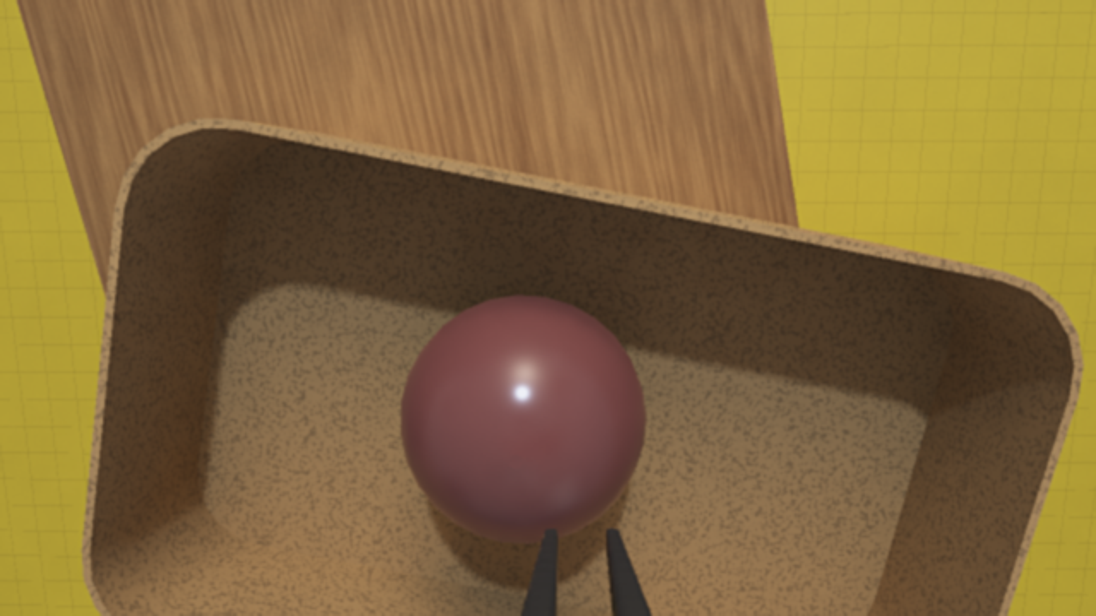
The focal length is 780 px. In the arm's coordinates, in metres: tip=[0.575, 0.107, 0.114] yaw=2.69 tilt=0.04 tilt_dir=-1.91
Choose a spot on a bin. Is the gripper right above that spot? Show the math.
Bin: at (735, 341)
Spot straight below the gripper: (578, 439)
Error right in the picture ≈ 0.050 m
Error up in the picture ≈ 0.010 m
Picture right, in the arm's axes = (cos(yaw), sin(yaw)) = (cos(2.69), sin(2.69)) = (-0.900, 0.436)
Picture up, in the arm's axes = (-sin(yaw), cos(yaw)) = (-0.436, -0.900)
Move = error right × picture right + error up × picture up = 0.050 × (-0.900, 0.436) + 0.010 × (-0.436, -0.900) = (-0.049, 0.013) m
New position = tip + move = (0.575, 0.107) + (-0.049, 0.013) = (0.526, 0.120) m
Length of the move = √((-0.049)² + 0.013²) = 0.051 m
Lined up (within 0.02 m)? 0.051 ≥ 0.02, so no
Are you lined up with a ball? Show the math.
Ball: at (523, 420)
Spot straight below the gripper: (578, 439)
Error right in the picture ≈ -0.013 m
Error up in the picture ≈ 0.006 m
Picture right, in the arm's axes = (cos(yaw), sin(yaw)) = (cos(2.69), sin(2.69)) = (-0.900, 0.436)
Picture up, in the arm's axes = (-sin(yaw), cos(yaw)) = (-0.436, -0.900)
Move = error right × picture right + error up × picture up = -0.013 × (-0.900, 0.436) + 0.006 × (-0.436, -0.900) = (0.009, -0.011) m
New position = tip + move = (0.575, 0.107) + (0.009, -0.011) = (0.584, 0.096) m
Length of the move = √(0.009² + (-0.011)²) = 0.014 m
Lined up (within 0.02 m)? 0.014 < 0.02, so yes
